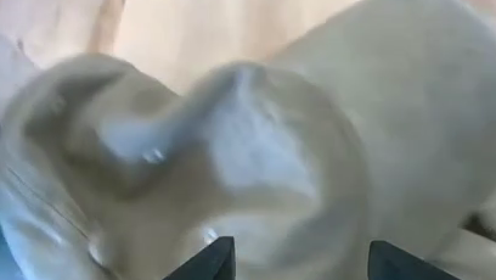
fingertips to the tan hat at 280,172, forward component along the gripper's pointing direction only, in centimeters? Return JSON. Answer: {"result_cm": 4.5}
